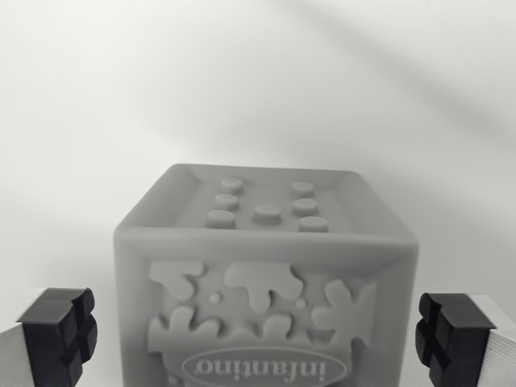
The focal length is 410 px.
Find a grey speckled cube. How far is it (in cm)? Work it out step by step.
Pixel: (262, 276)
Edges: (117, 275), (413, 275)
Size in the image = 413 - 117 = 296 px
True size ≈ 5.3 cm
Distance = focal length · true size / size in the image = 410 · 5.3 / 296 = 7.3 cm
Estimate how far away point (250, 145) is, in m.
0.115
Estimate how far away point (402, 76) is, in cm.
11.0
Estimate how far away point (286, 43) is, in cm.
10.8
